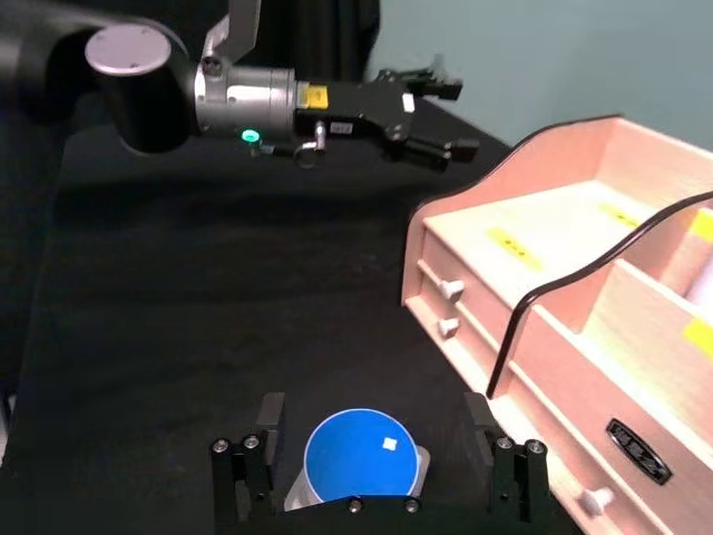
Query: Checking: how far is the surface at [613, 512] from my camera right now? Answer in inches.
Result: Approx. 8.8 in.
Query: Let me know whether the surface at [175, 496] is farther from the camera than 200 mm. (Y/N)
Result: Y.
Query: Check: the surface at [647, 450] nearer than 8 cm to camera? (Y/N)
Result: N.
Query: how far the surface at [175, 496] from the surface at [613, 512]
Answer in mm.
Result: Approx. 234 mm.
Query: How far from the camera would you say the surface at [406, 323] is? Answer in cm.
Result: Approx. 35.2 cm.
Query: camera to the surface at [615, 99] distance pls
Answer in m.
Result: Approx. 0.490 m.
